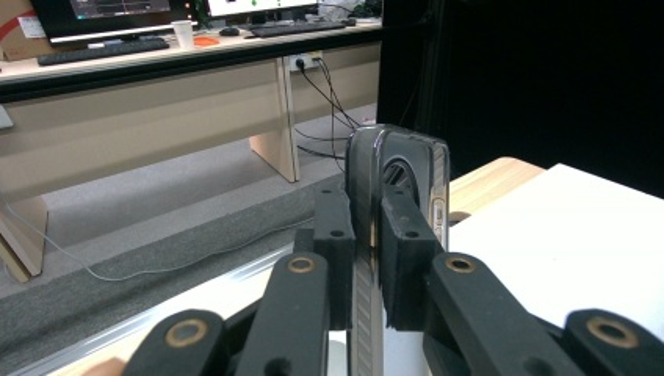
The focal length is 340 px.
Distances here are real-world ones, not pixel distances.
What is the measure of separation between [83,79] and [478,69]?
4.138 ft

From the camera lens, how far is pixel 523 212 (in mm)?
494

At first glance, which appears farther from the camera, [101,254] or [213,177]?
[213,177]

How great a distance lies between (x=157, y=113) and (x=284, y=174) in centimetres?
76.2

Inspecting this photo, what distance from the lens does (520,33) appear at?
1112mm

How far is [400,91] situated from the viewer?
59.72 inches

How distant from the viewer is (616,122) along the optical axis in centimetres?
97.5

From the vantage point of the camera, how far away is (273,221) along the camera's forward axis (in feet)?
5.348

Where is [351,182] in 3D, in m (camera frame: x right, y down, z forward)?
(0.006, -0.002, 0.106)

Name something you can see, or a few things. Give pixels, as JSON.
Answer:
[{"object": "dark phone case", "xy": [396, 188]}]

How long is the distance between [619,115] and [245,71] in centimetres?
135.3

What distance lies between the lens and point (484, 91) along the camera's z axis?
1294 mm

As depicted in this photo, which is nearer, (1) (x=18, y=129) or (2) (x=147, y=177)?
(1) (x=18, y=129)

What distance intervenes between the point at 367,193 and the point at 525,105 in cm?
130.6

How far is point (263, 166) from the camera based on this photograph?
2096mm

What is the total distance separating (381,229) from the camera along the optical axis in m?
0.094

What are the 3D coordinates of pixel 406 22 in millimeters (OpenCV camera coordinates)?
(297, -658, 1343)

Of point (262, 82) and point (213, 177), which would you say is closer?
point (262, 82)
